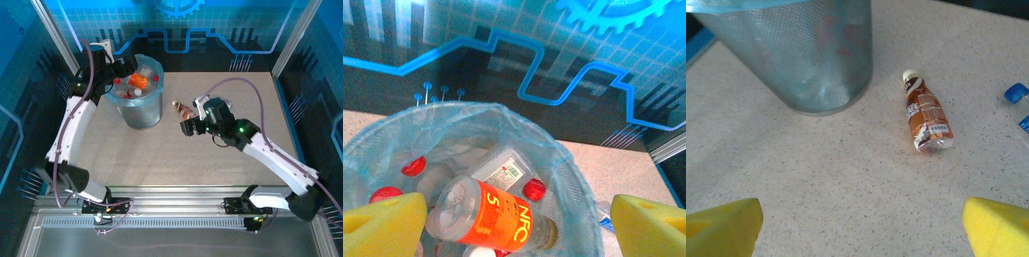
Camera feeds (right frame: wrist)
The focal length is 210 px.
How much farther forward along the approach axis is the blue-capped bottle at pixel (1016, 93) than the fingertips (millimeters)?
266

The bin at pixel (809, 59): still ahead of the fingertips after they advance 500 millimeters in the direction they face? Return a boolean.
False

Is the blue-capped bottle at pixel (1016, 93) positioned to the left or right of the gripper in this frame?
right

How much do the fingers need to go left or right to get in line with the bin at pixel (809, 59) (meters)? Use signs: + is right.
-0.066

